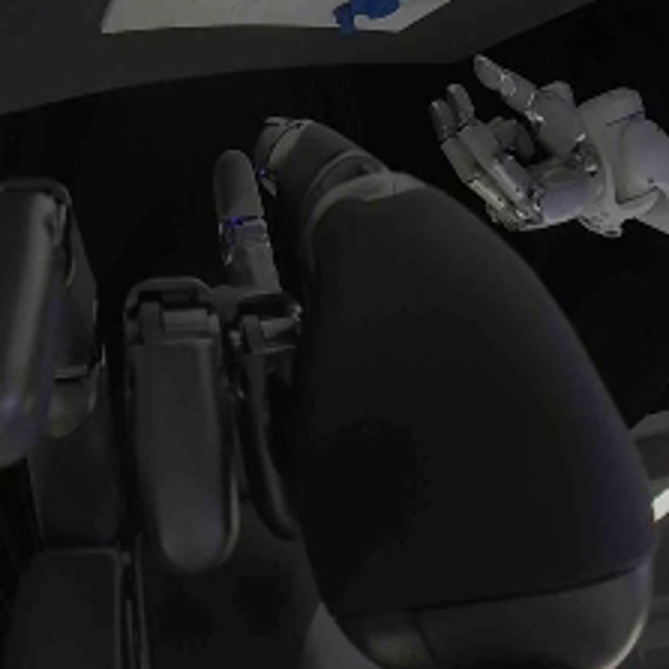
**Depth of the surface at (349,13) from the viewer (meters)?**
0.332m from the camera.

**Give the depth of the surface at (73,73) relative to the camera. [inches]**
Looks like 10.3in.

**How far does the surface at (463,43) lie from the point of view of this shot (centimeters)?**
Maybe 60.0cm.

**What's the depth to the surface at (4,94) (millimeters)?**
Somewhere near 233mm.

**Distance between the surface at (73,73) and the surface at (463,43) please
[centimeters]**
Looks like 61.1cm.

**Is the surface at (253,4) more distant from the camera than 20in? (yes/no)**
No

